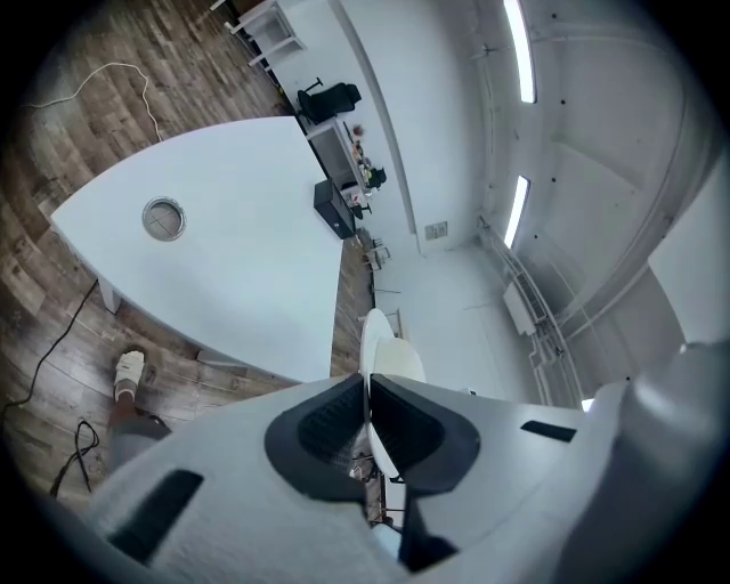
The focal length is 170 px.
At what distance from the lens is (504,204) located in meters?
2.57

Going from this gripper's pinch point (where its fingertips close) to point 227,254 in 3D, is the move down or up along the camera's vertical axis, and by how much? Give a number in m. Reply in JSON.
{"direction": "up", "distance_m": 0.114}

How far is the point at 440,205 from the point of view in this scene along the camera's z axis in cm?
334.1

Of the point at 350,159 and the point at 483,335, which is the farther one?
the point at 483,335

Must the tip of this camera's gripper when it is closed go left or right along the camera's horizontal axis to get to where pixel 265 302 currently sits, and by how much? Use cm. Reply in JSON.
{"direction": "left", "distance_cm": 20.1}

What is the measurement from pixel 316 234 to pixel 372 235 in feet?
12.12

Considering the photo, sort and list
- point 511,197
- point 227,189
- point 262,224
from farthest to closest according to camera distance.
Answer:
point 511,197 > point 262,224 > point 227,189

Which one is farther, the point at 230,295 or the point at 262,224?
the point at 262,224

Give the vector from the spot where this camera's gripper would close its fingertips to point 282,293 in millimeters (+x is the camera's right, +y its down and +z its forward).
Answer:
(-190, -47, 249)

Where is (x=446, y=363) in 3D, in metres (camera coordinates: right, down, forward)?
(1.514, 1.353, 2.903)

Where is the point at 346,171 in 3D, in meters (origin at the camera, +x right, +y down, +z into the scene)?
(-0.348, -2.198, 2.805)

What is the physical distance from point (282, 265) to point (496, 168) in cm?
385.4

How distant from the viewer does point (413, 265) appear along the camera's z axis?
4.36 m

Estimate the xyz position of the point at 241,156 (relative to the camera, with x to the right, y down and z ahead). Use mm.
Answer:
(-276, -300, 277)

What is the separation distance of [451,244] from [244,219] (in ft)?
15.69

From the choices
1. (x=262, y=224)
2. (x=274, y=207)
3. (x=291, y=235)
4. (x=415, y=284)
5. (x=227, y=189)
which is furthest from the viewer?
(x=415, y=284)

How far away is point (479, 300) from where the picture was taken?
10.885 feet

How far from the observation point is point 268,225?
13.87 inches

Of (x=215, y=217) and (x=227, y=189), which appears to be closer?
(x=215, y=217)

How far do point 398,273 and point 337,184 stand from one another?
252.9 cm

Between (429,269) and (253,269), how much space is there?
427.7 cm

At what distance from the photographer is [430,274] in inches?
159.80

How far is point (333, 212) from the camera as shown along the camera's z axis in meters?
0.63

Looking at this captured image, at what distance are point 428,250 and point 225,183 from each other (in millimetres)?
4669

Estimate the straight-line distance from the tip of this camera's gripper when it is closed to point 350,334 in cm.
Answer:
250.6

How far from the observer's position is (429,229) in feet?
12.70

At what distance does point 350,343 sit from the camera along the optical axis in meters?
2.44
